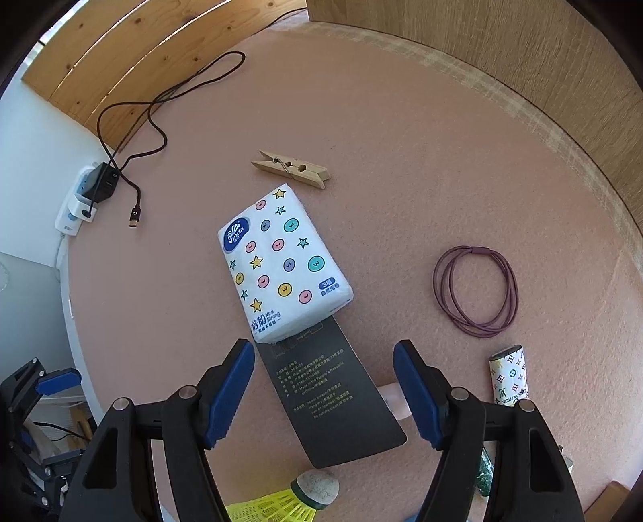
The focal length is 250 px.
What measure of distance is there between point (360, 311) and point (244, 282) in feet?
0.21

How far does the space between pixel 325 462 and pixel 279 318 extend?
0.252 ft

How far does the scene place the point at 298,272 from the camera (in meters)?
0.12

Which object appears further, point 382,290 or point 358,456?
point 382,290

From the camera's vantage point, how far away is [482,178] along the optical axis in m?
0.13

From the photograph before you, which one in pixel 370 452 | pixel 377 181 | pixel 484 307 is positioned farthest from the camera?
pixel 377 181

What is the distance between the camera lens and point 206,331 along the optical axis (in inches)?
6.24

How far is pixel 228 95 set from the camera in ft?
0.68

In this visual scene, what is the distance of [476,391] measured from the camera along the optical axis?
11.1 cm

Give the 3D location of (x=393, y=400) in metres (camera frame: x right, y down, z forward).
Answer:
(0.039, 0.066, 0.120)

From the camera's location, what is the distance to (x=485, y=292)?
120 millimetres

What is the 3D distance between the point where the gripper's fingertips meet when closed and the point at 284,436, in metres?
0.07

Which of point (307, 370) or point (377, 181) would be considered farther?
point (377, 181)

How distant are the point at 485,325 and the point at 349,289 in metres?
0.08

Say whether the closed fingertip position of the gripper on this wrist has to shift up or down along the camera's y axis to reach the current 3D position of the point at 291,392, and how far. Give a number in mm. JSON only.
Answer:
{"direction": "down", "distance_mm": 25}

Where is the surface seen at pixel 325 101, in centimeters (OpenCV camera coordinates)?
(0.2, -15.0, 17.1)

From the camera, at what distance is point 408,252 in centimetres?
13.5

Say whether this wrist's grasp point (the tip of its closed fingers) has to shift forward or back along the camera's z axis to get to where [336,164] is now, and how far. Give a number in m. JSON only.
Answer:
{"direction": "forward", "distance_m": 0.027}

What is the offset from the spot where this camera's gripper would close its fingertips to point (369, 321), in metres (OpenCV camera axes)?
(0.025, -0.013, 0.004)

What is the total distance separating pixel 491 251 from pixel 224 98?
0.966ft

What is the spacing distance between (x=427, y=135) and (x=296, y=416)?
0.651 ft

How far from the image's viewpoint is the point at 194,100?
8.93 inches

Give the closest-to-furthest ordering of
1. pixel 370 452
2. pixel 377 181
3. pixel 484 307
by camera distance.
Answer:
pixel 370 452
pixel 484 307
pixel 377 181

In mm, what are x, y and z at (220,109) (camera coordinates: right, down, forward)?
(-110, -183, 205)

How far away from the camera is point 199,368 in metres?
0.15

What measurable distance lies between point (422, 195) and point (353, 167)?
49 mm

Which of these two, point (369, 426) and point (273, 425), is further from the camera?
point (273, 425)
